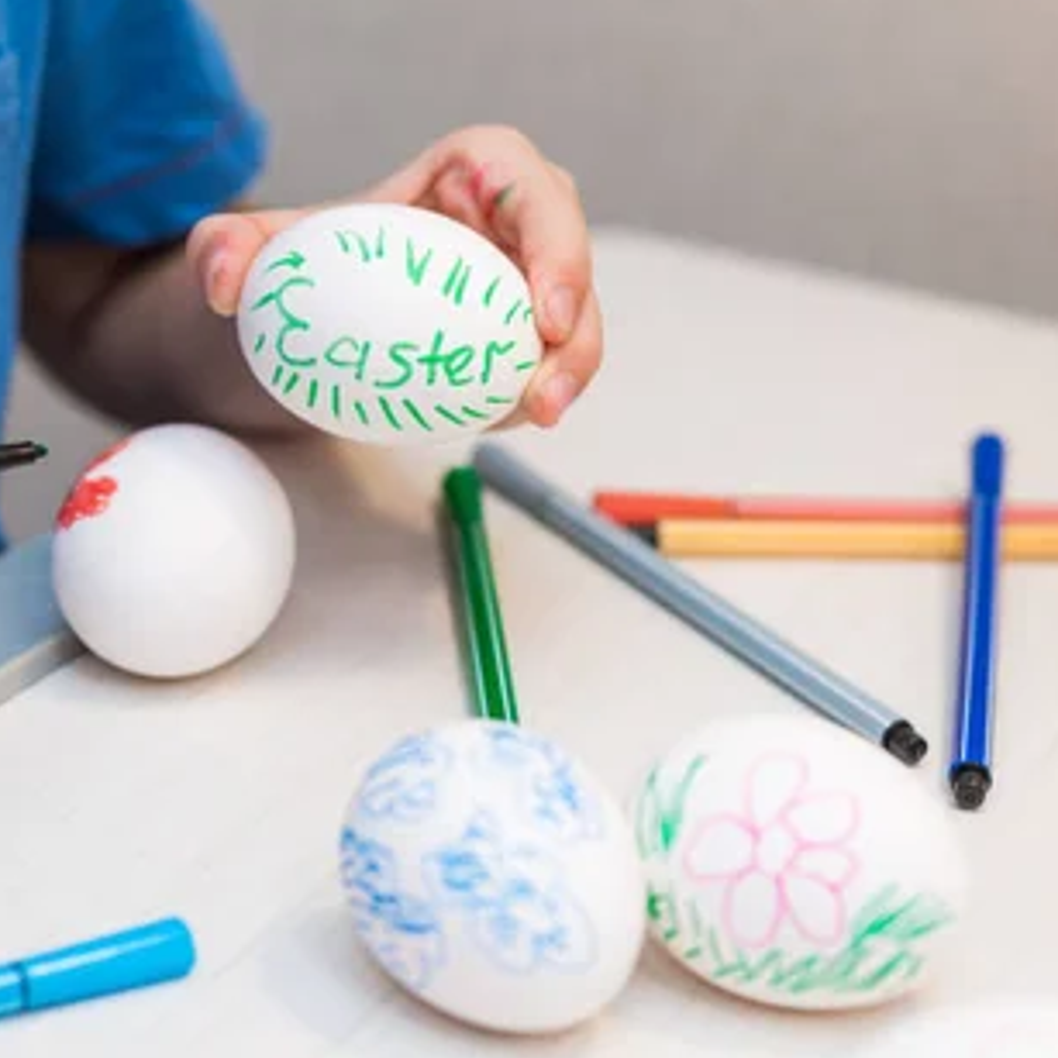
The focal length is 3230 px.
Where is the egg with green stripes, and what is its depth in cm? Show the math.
Pixel: (391, 325)
Opposite edges: (242, 294), (539, 356)
Apparent size = √((539 − 242)² + (356 − 294)²) = 303 px
Actual size ≈ 5.7 cm
Distance = focal length × actual size ÷ apparent size = 3230 × 5.7 ÷ 303 = 60.8 cm
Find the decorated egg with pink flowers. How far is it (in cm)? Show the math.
Pixel: (797, 863)
Opposite edges: (642, 787), (952, 942)
Apparent size = √((952 − 642)² + (942 − 787)²) = 347 px
Actual size ≈ 5.7 cm
Distance = focal length × actual size ÷ apparent size = 3230 × 5.7 ÷ 347 = 53.1 cm
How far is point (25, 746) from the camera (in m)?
0.601
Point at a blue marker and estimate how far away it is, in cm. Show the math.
Pixel: (977, 625)
Opposite edges: (970, 808), (987, 435)
Apparent size = √((987 − 970)² + (808 − 435)²) = 373 px
Actual size ≈ 7.3 cm
Distance = focal length × actual size ÷ apparent size = 3230 × 7.3 ÷ 373 = 63.2 cm
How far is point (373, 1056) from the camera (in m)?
0.530
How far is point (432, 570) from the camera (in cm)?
66.9
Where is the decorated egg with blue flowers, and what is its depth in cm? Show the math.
Pixel: (494, 877)
Opposite edges: (387, 749), (601, 1008)
Apparent size = √((601 − 387)² + (1008 − 749)²) = 336 px
Actual size ≈ 5.4 cm
Distance = focal length × actual size ÷ apparent size = 3230 × 5.4 ÷ 336 = 51.9 cm
